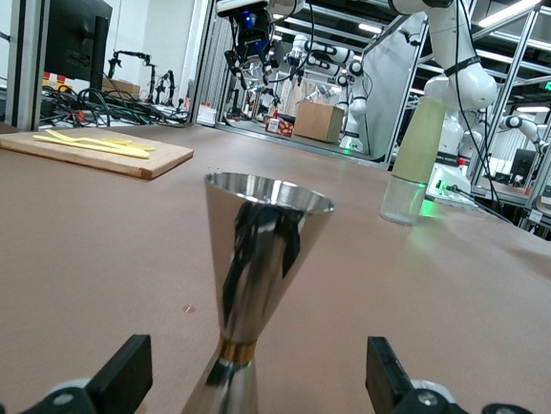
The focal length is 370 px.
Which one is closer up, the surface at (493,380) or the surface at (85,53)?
surface at (493,380)
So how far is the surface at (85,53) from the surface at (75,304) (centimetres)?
143.6
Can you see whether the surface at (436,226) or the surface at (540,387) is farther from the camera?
surface at (436,226)
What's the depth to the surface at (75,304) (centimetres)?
23.5
